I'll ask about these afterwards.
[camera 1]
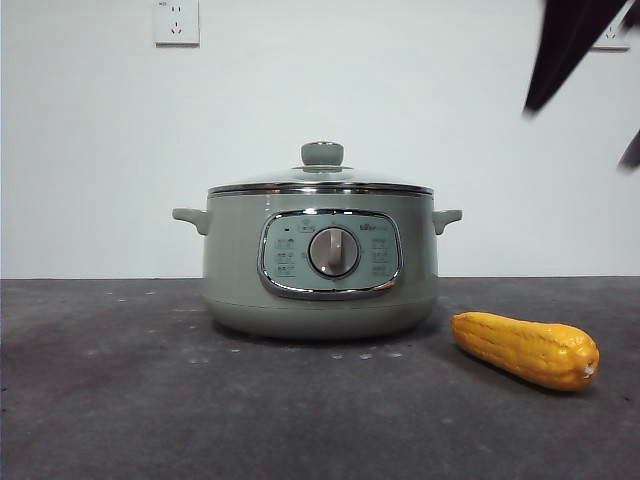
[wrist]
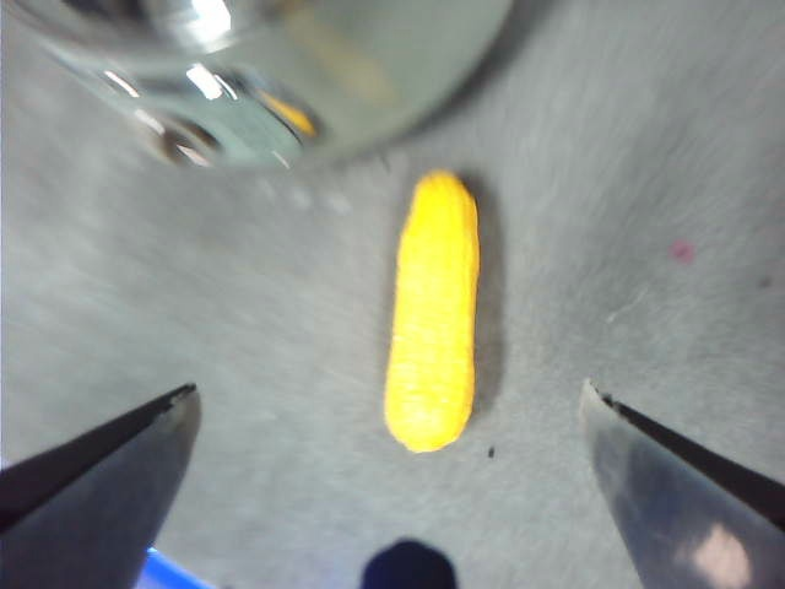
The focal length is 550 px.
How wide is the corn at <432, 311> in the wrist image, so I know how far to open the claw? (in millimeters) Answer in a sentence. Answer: The corn at <432, 311> in the wrist image measures 40 mm across.
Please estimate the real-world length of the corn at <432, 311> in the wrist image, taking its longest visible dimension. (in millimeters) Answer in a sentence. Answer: The true length of the corn at <432, 311> in the wrist image, not its pixel size, is 140 mm.
